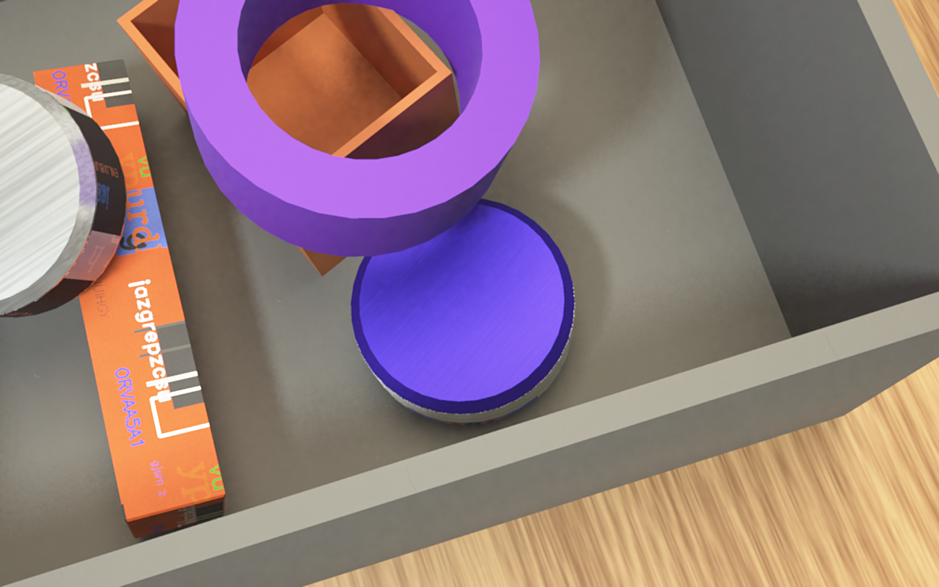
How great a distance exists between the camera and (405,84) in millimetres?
436

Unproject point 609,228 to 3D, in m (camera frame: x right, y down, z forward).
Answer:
(0.058, -0.027, 0.441)

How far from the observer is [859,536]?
404 mm

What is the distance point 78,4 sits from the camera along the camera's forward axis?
48.8 cm

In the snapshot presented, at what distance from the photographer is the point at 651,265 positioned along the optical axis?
43.5cm

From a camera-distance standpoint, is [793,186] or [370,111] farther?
[370,111]

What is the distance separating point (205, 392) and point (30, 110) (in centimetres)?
13.1

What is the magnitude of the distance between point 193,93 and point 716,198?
222 mm

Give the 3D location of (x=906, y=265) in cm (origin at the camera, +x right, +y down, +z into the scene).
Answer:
(12.2, -0.8, 29.8)

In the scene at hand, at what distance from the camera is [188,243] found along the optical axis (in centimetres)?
45.2

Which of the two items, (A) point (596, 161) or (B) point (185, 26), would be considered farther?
(A) point (596, 161)

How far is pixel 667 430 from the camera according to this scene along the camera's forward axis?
28.4 cm

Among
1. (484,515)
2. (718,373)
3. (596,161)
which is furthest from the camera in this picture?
(596,161)

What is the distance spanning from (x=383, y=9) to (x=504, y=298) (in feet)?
0.375

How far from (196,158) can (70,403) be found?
116mm

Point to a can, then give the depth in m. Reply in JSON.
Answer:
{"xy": [467, 317], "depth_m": 0.398}

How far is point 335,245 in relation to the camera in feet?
1.158

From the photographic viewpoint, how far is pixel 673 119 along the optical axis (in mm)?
452
